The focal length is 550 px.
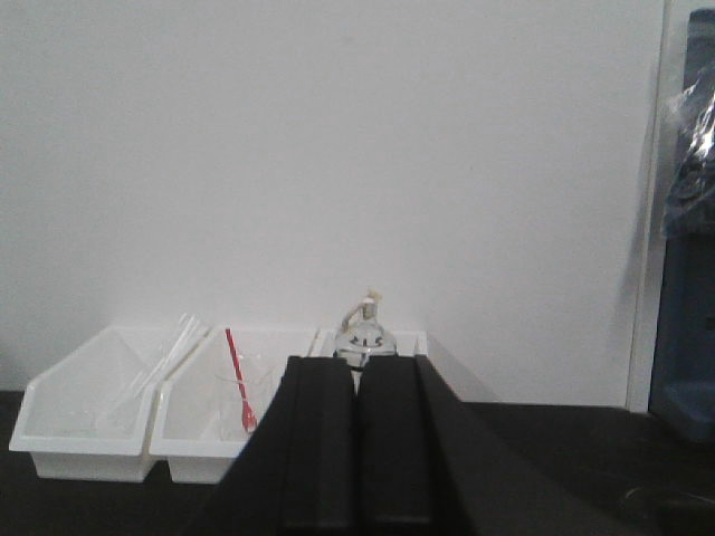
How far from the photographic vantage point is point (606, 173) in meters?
0.73

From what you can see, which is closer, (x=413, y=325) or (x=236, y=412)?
(x=236, y=412)

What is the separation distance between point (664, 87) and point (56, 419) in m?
0.86

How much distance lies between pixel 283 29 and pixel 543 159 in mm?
383

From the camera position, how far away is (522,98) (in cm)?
72.2

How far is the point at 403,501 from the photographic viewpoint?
7.6 cm

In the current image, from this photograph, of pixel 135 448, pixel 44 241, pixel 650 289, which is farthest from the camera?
pixel 44 241

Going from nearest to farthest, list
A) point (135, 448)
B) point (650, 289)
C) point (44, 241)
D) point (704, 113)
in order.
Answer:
point (135, 448) < point (704, 113) < point (650, 289) < point (44, 241)

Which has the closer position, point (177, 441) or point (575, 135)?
point (177, 441)

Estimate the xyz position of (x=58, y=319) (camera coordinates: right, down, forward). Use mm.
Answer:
(-451, 108, 841)

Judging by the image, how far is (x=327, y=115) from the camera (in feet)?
2.44

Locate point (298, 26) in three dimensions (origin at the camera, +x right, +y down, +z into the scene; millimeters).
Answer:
(-75, -291, 721)

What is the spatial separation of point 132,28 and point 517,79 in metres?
0.51

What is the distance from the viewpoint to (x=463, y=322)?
0.80 metres

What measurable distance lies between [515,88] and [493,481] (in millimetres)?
715

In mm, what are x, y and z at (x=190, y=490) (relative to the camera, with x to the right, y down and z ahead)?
(-189, 277, 633)

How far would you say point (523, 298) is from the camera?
2.562ft

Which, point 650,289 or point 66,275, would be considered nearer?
point 650,289

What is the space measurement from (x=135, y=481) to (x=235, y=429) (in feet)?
0.43

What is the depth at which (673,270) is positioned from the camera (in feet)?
2.40

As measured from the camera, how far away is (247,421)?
727 millimetres

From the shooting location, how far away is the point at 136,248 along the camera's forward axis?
2.639 feet

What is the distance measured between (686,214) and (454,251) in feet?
0.96
